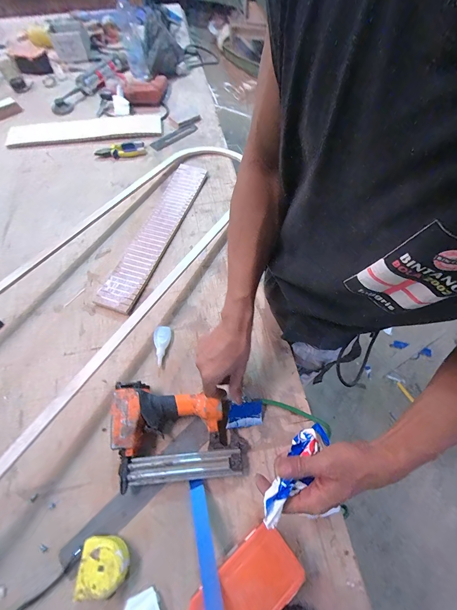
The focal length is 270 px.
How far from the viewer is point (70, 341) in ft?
1.843

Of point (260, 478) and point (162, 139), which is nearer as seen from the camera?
point (260, 478)

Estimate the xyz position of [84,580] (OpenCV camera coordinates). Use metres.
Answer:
(-0.201, 0.384, 0.371)

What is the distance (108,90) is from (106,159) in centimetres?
34.6

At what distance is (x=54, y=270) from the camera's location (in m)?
0.646

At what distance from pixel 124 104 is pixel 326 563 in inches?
51.53

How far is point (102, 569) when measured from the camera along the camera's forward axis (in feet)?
1.236

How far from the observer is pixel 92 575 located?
1.225 feet

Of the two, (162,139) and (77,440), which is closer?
(77,440)

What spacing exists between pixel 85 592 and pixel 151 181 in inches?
33.49

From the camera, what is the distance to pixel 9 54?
101.0cm

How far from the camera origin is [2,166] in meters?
0.776

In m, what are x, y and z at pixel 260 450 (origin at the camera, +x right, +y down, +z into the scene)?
(0.057, 0.262, 0.476)

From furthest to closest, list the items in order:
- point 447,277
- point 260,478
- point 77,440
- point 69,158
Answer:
point 69,158
point 77,440
point 260,478
point 447,277

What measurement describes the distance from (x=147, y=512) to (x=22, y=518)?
19.5 cm

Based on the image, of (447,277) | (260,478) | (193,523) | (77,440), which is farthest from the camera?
(77,440)

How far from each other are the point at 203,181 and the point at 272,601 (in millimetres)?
875

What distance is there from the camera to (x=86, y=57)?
1032mm

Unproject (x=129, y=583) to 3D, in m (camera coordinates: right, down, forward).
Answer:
(-0.147, 0.415, 0.397)

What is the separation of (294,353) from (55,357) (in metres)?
0.496

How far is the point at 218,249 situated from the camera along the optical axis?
68.3 centimetres

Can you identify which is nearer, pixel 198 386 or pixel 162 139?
pixel 198 386

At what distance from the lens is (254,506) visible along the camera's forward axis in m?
0.440
